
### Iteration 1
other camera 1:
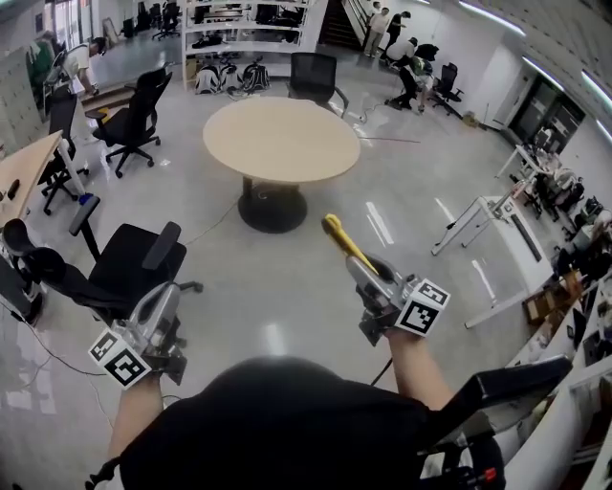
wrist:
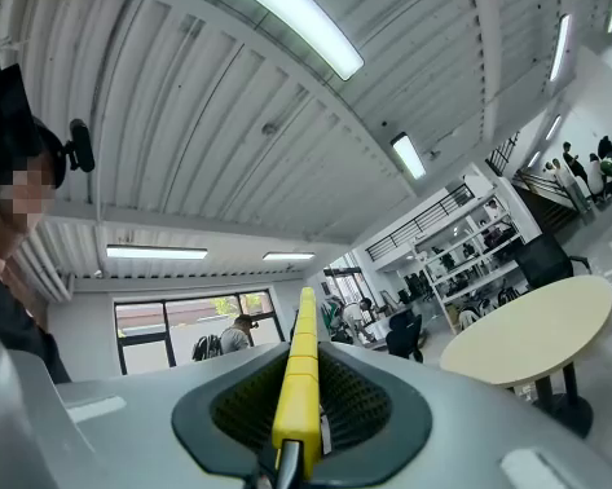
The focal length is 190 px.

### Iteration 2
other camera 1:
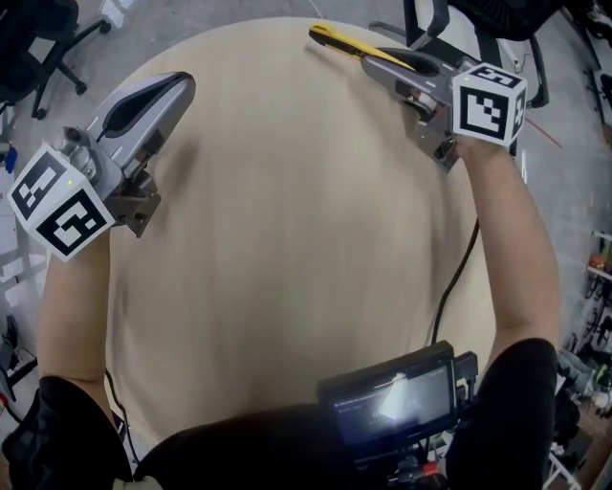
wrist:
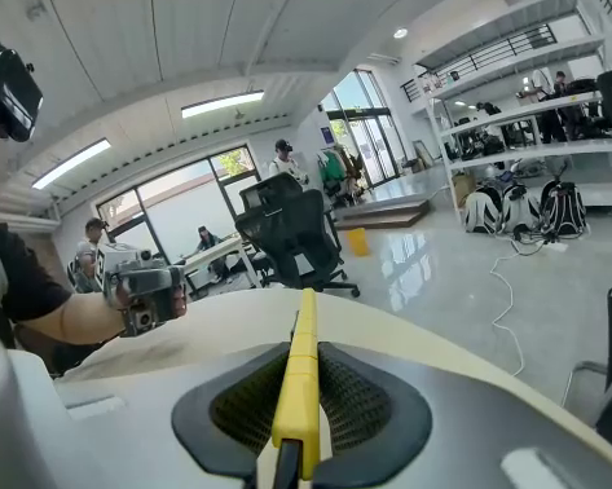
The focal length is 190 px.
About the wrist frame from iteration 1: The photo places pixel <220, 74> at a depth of 3 feet.
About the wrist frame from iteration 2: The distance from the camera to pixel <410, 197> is 10 feet.
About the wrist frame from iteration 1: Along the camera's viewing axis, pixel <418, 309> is 22 feet out.
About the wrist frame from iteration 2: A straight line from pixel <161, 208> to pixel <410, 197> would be 16 feet long.
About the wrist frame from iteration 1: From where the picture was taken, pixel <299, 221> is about 11 feet away.
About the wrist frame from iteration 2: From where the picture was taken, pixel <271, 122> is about 13 feet away.
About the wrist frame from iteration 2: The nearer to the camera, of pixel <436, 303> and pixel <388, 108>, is pixel <436, 303>.
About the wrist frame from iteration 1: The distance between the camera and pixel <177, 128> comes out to 4 feet.
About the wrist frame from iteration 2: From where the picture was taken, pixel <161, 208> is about 11 feet away.
